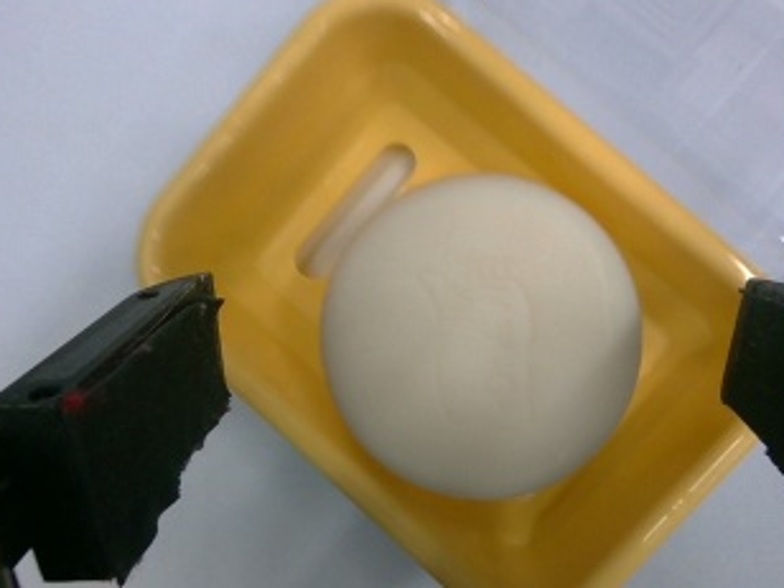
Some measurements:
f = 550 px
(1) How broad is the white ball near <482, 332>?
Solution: approx. 6.2 cm
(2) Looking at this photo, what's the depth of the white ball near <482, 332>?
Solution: approx. 10.2 cm
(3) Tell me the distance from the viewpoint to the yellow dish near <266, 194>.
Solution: approx. 13.7 cm
